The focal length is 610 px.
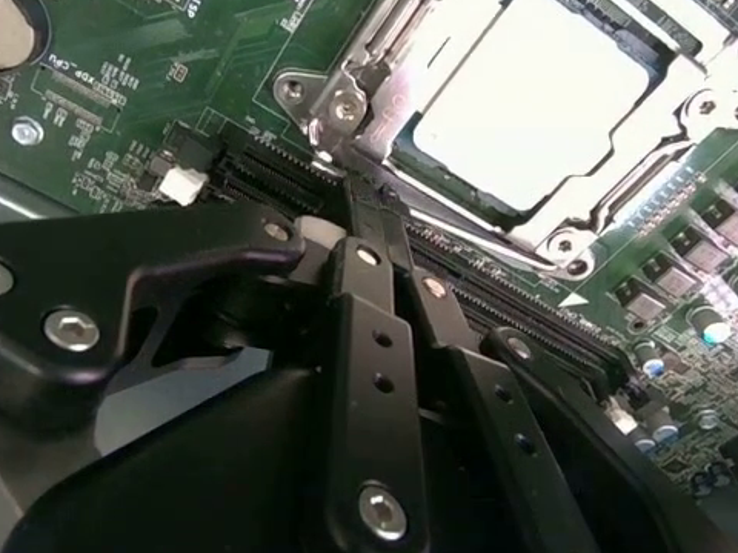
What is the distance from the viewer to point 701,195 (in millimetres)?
165

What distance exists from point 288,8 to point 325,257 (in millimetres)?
59

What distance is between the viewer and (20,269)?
0.071m

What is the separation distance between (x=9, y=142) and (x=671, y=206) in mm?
175

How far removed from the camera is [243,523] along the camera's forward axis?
6.3cm

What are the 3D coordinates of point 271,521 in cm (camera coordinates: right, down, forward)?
(-1.0, 2.6, 6.5)

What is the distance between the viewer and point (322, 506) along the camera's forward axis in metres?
0.062

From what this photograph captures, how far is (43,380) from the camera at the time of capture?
0.203 feet

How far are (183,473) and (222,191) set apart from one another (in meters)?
0.099

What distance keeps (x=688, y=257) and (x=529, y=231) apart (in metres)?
0.044

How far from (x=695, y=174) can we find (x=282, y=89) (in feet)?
0.353

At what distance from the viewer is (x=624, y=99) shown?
0.142 m

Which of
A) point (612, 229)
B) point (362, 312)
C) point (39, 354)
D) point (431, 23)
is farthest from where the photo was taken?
point (612, 229)

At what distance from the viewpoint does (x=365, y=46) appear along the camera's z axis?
0.133 metres

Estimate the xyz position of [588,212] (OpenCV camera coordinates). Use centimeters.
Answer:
(5.7, -1.7, 16.5)

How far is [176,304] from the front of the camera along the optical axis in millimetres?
92

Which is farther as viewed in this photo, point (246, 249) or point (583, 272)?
point (583, 272)

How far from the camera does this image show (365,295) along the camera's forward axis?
10.6 centimetres

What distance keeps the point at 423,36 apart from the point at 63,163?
98 millimetres

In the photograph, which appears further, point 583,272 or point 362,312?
point 583,272

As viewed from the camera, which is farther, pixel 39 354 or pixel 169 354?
pixel 169 354

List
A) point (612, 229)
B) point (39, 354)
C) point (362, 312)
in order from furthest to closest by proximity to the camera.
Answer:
point (612, 229) > point (362, 312) > point (39, 354)

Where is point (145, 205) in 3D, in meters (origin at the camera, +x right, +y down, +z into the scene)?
(-0.061, -0.020, 0.162)
